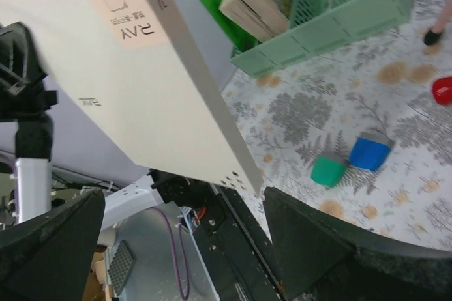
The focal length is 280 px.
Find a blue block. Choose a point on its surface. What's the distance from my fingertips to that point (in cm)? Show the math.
Where the fingertips would meet: pixel (183, 191), depth: about 14.9 cm
Blue block: pixel (373, 146), depth: about 40.2 cm
Ahead = object depth - fingertip depth = 40.2 - 14.9 = 25.3 cm
Right of the fingertips: about 27.1 cm
Down from the fingertips: about -3.3 cm
Straight-line distance = sqrt(ahead^2 + right^2 + down^2) = sqrt(25.3^2 + 27.1^2 + (-3.3)^2) = 37.2 cm
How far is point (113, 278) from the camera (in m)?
0.934
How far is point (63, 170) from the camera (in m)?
0.896
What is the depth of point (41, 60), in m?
0.349
